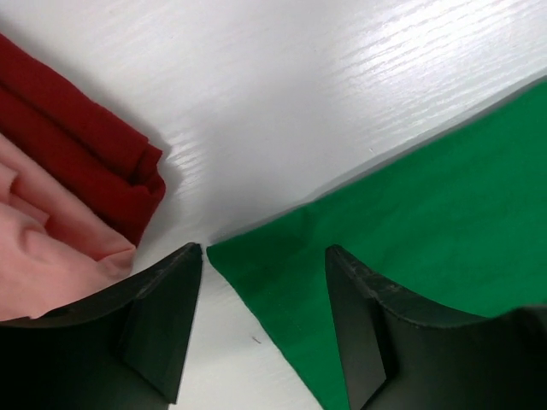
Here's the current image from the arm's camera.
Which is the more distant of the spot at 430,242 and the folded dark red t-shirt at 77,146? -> The spot at 430,242 is deeper.
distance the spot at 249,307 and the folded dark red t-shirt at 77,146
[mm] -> It comes to 114 mm.
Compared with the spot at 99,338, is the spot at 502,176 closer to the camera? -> No.
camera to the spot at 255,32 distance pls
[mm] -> I'd estimate 141 mm.
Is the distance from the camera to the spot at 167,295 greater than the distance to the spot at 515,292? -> No.
